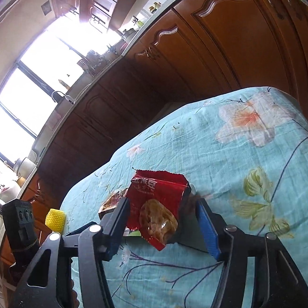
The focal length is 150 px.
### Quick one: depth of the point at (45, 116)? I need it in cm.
147.3

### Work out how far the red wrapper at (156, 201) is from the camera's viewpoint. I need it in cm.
12.2

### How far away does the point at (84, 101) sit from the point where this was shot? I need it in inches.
45.9

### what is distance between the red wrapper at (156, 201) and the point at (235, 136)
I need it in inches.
4.4

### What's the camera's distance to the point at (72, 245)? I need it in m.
0.061

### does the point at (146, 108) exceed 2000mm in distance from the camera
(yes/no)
no

